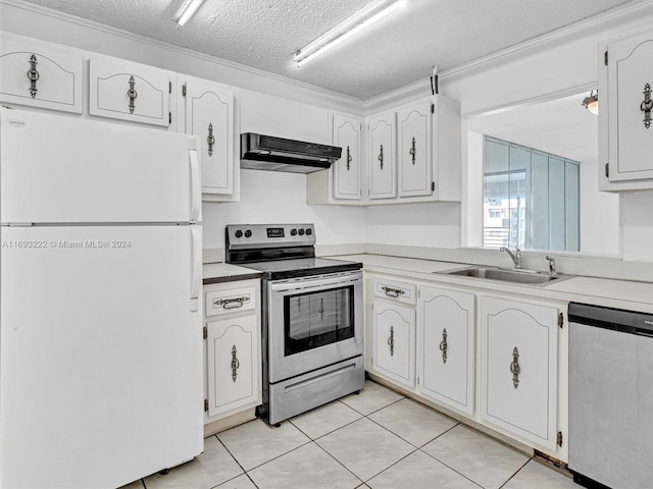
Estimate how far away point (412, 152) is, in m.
2.95
